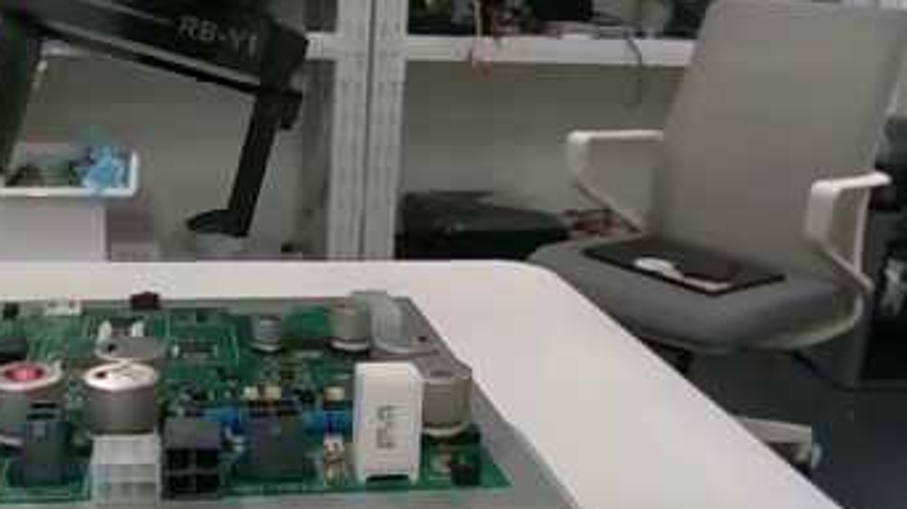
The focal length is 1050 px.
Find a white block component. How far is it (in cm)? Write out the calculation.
Location: (388, 404)
Opposite edges: (388, 364), (388, 475)
Size in the image = 475 - 364 = 111 px
Real size ≈ 2.5 cm
Distance from the camera = focal length × real size / size in the image = 1050 × 2.5 / 111 = 23.6 cm
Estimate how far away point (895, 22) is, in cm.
188.1
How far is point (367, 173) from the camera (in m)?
2.64
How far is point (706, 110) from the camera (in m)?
2.15
